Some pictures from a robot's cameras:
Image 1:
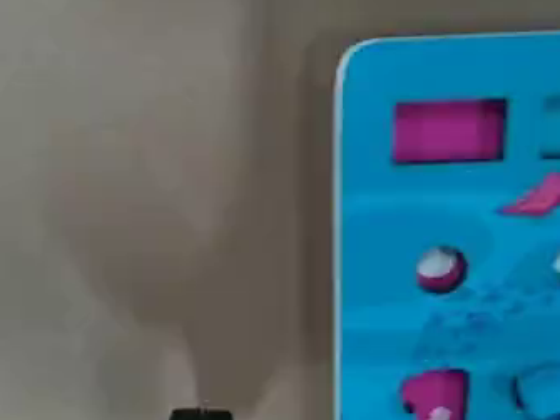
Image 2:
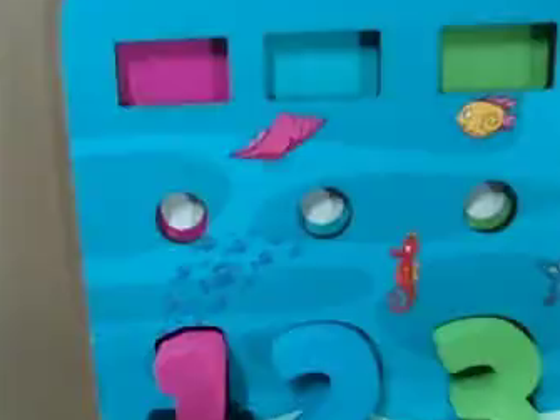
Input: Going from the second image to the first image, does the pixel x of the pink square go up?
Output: yes
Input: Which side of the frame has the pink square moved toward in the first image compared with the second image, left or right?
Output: right
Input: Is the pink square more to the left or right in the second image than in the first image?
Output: left
